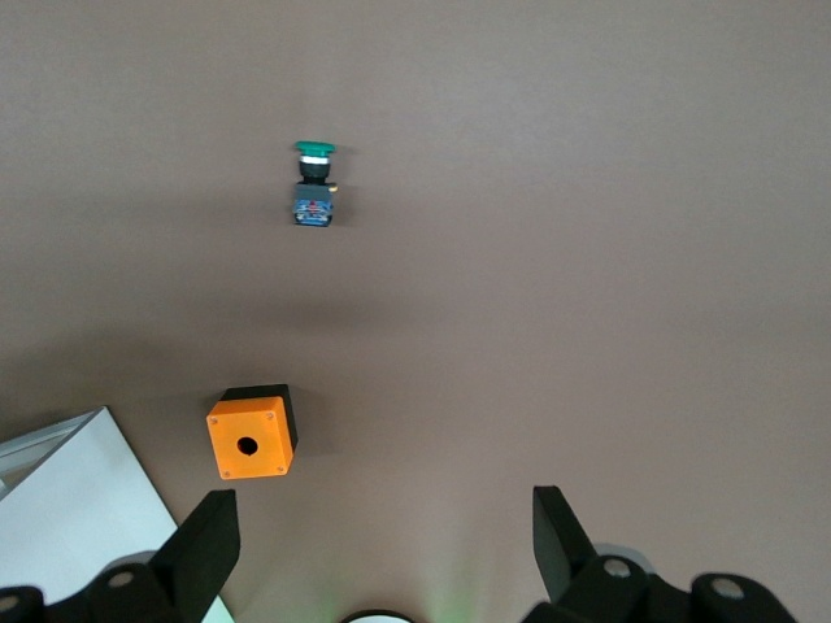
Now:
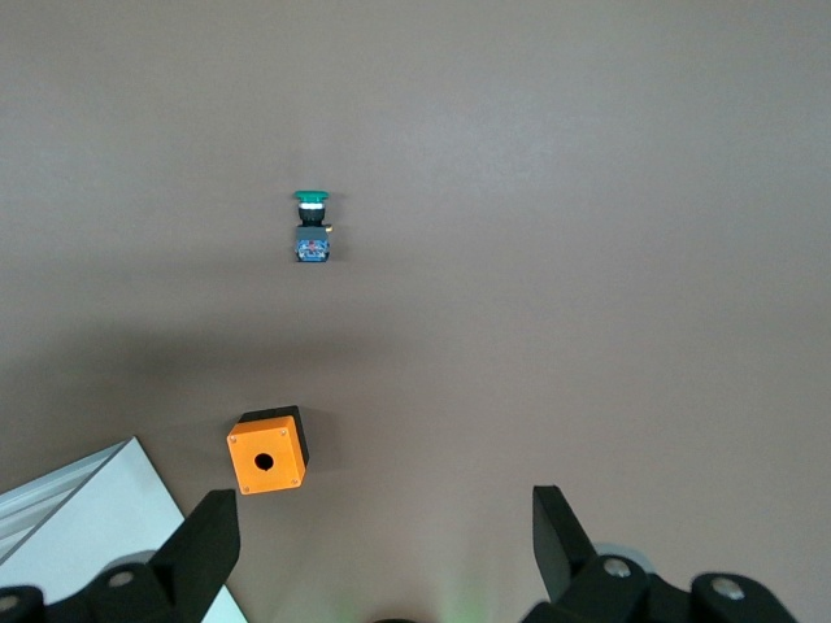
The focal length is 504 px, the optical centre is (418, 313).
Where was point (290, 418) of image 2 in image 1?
[278, 399]
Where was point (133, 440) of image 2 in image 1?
[103, 411]
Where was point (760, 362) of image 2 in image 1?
[799, 369]
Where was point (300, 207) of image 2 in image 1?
[301, 160]
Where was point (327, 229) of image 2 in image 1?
[332, 188]
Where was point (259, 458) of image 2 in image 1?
[241, 442]
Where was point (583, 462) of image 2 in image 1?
[595, 463]
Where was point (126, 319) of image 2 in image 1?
[97, 277]
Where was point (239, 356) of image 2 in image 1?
[224, 326]
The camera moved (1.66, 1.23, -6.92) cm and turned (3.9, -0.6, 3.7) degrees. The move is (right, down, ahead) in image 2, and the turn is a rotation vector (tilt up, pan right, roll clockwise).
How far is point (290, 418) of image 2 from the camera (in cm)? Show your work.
Match in image 1: (278, 399)
Lens distortion: small
With the camera's turn undone = (278, 399) rotated by (-3.9, 0.6, -3.7) degrees = (289, 443)
Parallax in y = 443 − 418 = 25 px
Pixels from centre = 443 − 313 = 130 px
Depth = (focal length × move down − pixels from centre × move ahead) ÷ parallax = (504 × 1.23 − 130 × (-6.92)) ÷ 25 = (619.92 − (-899.6)) ÷ 25 = 1519.52 ÷ 25 = 60.8 cm
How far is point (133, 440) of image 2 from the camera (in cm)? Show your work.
Match in image 1: (103, 411)
Lens distortion: small
With the camera's turn undone = (103, 411) rotated by (-3.9, 0.6, -3.7) degrees = (113, 467)
Parallax in y = 467 − 440 = 27 px
Pixels from centre = 467 − 313 = 154 px
Depth = (focal length × move down − pixels from centre × move ahead) ÷ parallax = (504 × 1.23 − 154 × (-6.92)) ÷ 27 = (619.92 − (-1065.68)) ÷ 27 = 1685.6 ÷ 27 = 62.4 cm
